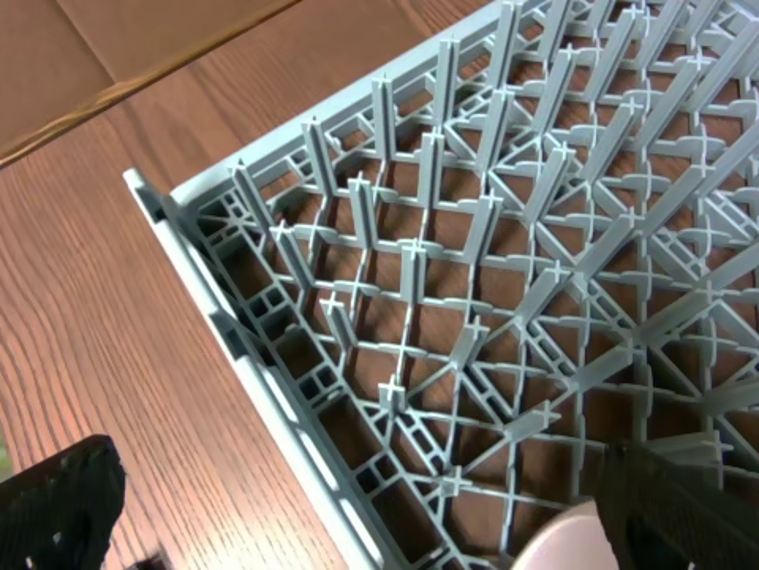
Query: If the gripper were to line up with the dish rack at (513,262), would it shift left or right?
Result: right
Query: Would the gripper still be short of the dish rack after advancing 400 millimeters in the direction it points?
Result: no
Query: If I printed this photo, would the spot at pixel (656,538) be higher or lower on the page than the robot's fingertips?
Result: lower
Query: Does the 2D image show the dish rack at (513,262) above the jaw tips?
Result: yes
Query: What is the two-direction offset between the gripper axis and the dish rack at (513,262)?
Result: 110 millimeters to the right; 69 millimeters down
